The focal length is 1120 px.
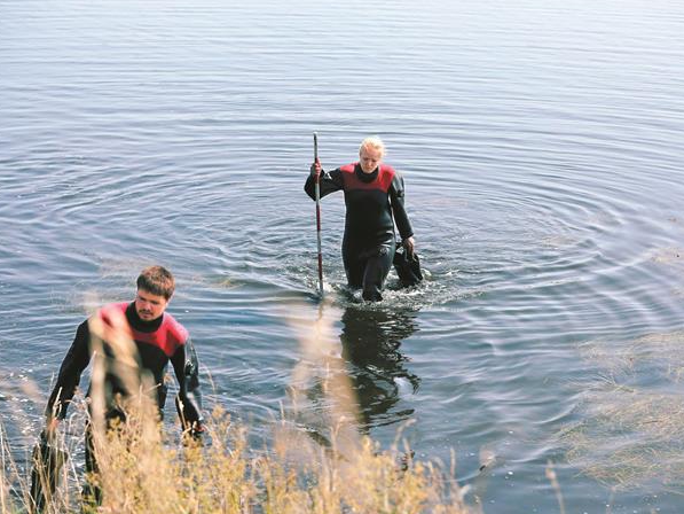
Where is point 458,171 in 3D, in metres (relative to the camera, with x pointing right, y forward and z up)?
(2.02, 19.33, 1.47)

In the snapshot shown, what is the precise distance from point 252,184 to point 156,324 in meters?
10.8

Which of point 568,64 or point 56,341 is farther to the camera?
point 568,64

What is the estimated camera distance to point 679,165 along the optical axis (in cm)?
2015

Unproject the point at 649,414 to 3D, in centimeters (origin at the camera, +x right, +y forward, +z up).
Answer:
(280, 1017, -143)

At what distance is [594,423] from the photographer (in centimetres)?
1000

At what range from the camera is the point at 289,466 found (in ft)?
29.5

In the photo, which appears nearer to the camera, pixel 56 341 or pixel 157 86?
pixel 56 341

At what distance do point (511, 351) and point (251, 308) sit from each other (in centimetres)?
305

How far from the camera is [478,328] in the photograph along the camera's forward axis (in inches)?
487

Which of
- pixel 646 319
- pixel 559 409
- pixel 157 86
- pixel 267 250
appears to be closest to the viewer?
pixel 559 409

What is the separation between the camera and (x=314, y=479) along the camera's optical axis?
8.74 metres

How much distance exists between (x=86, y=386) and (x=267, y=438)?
2.09 meters

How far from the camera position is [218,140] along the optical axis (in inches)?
839

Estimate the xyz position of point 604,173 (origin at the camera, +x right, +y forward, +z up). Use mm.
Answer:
(4546, 19382, 1439)

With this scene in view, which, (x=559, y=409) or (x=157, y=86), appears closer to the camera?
(x=559, y=409)

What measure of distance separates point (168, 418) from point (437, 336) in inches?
136

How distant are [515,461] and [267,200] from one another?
29.1ft

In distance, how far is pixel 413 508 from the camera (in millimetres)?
4827

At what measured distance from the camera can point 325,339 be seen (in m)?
12.1

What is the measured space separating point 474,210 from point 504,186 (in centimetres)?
163

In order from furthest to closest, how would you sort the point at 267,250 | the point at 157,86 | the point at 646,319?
the point at 157,86 → the point at 267,250 → the point at 646,319

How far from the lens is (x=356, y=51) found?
104 feet
